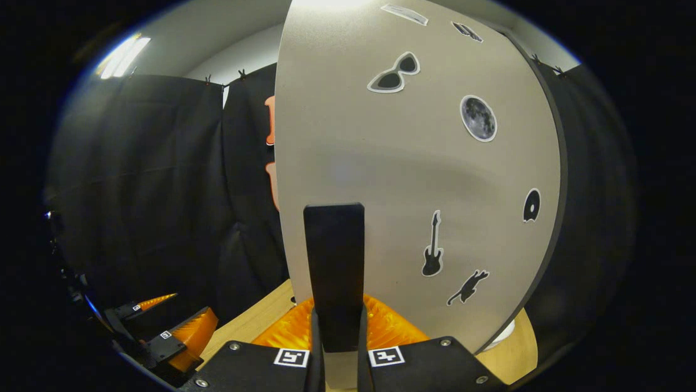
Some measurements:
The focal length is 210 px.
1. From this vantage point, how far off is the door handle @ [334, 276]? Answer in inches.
4.3 inches.
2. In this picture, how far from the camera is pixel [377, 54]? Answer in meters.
0.134 meters.
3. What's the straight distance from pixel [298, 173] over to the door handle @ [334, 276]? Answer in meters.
0.086 meters.
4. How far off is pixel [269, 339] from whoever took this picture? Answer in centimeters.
7.1 centimeters.
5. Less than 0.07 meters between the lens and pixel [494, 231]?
No.
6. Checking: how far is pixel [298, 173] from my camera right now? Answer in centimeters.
14.6 centimeters.
